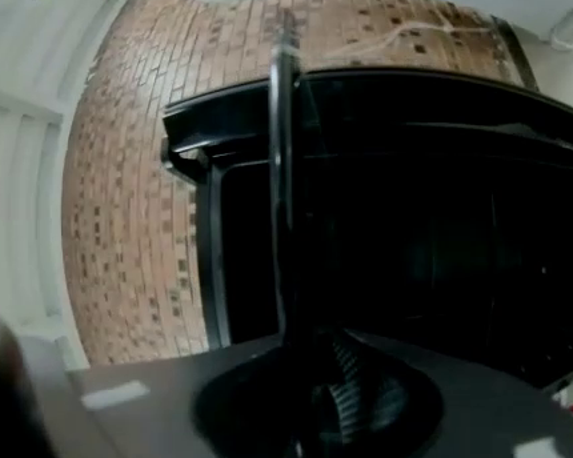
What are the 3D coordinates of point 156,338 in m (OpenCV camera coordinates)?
(-0.514, 0.411, 0.668)

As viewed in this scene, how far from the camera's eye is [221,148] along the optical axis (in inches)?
6.87

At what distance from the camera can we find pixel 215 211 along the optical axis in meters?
0.20

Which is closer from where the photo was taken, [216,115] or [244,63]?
[216,115]

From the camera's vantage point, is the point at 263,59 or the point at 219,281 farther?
the point at 263,59

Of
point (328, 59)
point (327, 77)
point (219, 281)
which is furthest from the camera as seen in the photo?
point (328, 59)

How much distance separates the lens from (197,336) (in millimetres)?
618

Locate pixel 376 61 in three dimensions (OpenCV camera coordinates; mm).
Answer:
(255, -527, 477)

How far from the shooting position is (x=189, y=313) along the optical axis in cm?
62.3

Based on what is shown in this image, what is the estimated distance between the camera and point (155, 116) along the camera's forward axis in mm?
668

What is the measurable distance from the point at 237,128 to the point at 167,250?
63.0 cm

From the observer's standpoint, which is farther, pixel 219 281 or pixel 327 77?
pixel 219 281

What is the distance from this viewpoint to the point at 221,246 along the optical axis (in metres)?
0.19

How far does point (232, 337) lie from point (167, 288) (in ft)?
1.92

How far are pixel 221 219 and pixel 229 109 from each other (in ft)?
0.32

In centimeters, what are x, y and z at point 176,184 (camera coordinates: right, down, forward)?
(-36.3, -14.5, 63.1)

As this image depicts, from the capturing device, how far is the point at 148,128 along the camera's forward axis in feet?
2.21

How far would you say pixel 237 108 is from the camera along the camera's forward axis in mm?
138

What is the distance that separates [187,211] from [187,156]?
1.596ft

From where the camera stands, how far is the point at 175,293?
636mm

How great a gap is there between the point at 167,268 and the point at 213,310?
560 mm

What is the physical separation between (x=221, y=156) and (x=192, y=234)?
1.616ft

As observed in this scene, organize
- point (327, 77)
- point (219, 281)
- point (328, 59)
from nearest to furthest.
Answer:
point (327, 77), point (219, 281), point (328, 59)
